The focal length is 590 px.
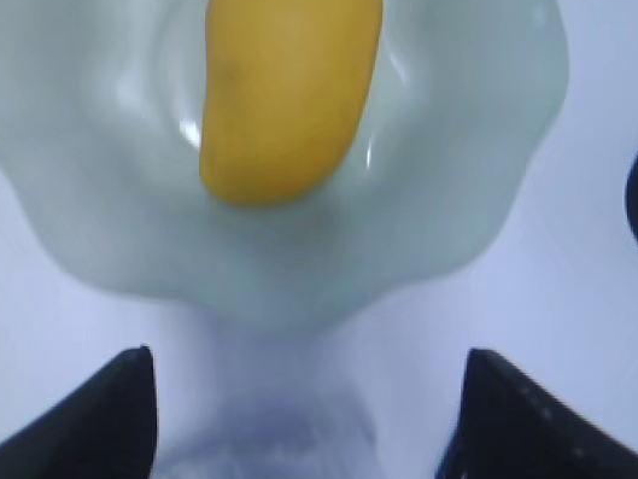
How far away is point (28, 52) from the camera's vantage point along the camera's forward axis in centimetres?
23.0

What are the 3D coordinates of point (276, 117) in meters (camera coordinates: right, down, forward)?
(-0.014, -0.039, 0.190)

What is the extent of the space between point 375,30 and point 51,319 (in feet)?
0.548

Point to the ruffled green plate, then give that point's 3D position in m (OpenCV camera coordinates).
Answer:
[91,241], at (-0.092, 0.001, 0.237)

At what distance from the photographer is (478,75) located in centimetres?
22.8

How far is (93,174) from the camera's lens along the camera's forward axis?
23.6 centimetres

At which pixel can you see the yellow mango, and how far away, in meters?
[288, 72], 0.186 meters

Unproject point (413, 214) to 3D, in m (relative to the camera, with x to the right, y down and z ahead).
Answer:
(0.041, -0.011, 0.260)

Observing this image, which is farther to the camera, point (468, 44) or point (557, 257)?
point (557, 257)

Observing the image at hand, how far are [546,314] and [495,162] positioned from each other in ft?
0.237

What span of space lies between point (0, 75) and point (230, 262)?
0.116 m

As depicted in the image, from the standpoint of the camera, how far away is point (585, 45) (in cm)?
27.0

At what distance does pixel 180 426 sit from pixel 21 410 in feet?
0.208

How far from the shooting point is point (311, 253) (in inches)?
9.96

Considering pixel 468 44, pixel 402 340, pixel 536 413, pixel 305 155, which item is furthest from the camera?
pixel 402 340

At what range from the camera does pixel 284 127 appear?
7.53 inches

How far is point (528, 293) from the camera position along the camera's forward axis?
0.270m

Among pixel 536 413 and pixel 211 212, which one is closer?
pixel 536 413

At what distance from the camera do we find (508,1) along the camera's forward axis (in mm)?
234
